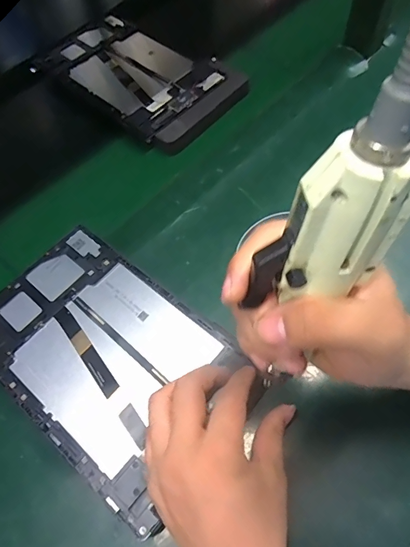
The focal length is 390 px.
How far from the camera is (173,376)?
32.0cm

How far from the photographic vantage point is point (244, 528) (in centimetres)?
22.2

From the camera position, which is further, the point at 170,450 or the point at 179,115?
the point at 179,115

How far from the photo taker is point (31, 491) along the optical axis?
0.309 meters

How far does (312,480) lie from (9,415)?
0.259m

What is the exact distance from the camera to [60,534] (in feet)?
0.964

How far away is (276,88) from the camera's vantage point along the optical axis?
20.18 inches

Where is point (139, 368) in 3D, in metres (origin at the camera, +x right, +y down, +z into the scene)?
(-0.055, 0.080, 0.326)

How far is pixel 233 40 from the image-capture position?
3.459 feet

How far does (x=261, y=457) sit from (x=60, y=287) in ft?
0.757

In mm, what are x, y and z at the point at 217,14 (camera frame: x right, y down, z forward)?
(31, -668, 1004)

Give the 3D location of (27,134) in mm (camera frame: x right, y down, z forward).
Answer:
(-447, -350, 984)

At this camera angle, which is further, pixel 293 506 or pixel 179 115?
pixel 179 115

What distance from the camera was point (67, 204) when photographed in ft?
1.522

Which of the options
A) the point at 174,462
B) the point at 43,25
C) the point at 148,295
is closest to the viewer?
the point at 174,462

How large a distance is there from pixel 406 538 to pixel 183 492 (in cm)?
17.2

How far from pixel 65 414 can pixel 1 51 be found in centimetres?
105.1

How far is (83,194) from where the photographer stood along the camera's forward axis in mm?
462

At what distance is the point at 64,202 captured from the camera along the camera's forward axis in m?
0.466

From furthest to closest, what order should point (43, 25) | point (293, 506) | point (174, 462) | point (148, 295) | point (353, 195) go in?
1. point (43, 25)
2. point (148, 295)
3. point (293, 506)
4. point (174, 462)
5. point (353, 195)

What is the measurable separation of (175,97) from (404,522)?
490 mm

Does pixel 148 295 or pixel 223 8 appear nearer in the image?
pixel 148 295

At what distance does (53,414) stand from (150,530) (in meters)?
0.114
